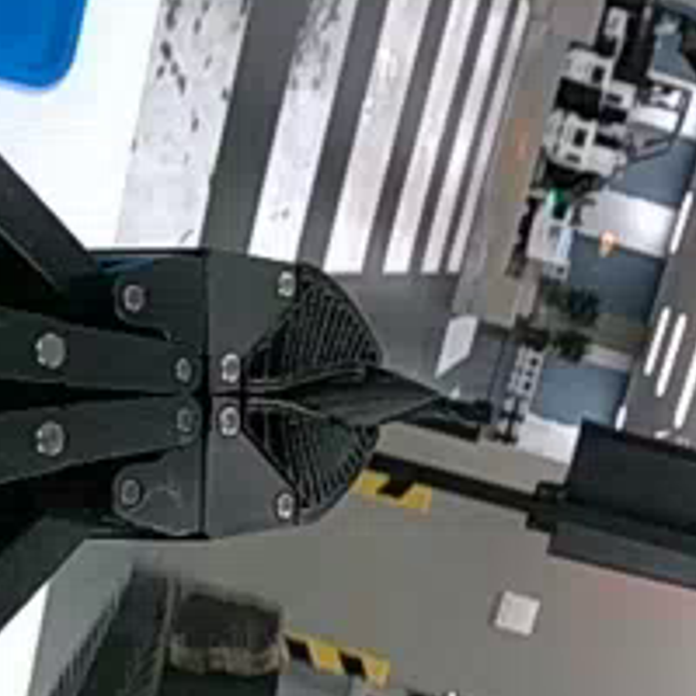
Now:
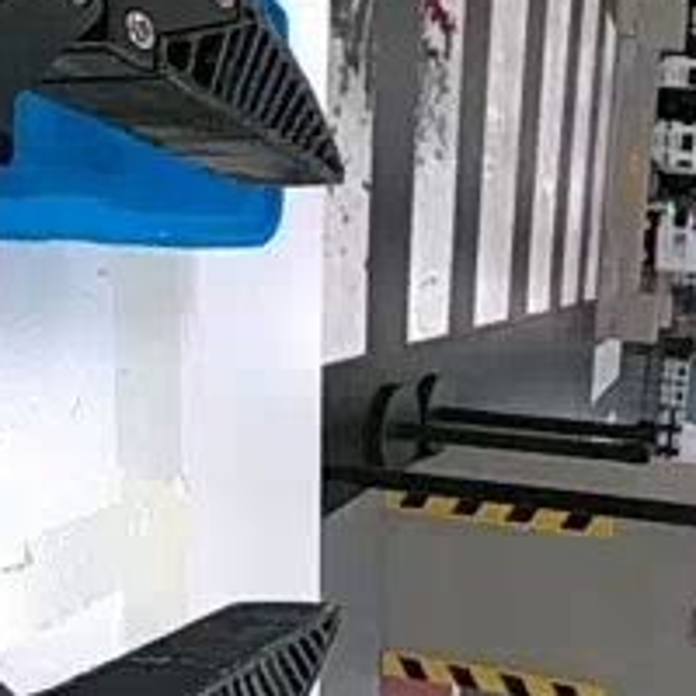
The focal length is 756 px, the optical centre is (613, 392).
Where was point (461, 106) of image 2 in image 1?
[349, 37]
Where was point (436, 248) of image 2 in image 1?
[295, 180]
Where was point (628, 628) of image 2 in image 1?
[427, 603]
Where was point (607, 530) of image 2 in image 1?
[423, 502]
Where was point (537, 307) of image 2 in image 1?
[395, 267]
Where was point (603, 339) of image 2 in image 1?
[460, 314]
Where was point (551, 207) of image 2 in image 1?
[429, 167]
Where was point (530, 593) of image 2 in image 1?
[331, 555]
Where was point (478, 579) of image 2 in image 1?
[277, 533]
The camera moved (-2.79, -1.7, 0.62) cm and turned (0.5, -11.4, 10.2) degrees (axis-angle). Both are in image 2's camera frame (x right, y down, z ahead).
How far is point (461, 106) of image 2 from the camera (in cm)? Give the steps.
Same point in image 1: (349, 37)
Lens distortion: small
Without the rotation = (349, 37) rotated by (-0.5, 11.4, -10.2) degrees = (455, 100)
Parallax in x = 455 - 461 = -6 px, too small to triangulate
Depth by eye ≈ 271.7 cm
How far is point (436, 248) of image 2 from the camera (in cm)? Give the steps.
Same point in image 1: (295, 180)
Lens distortion: small
Without the rotation = (295, 180) rotated by (-0.5, 11.4, -10.2) degrees = (431, 243)
Parallax in x = 431 - 436 = -5 px, too small to triangulate
Depth by eye ≈ 264.2 cm
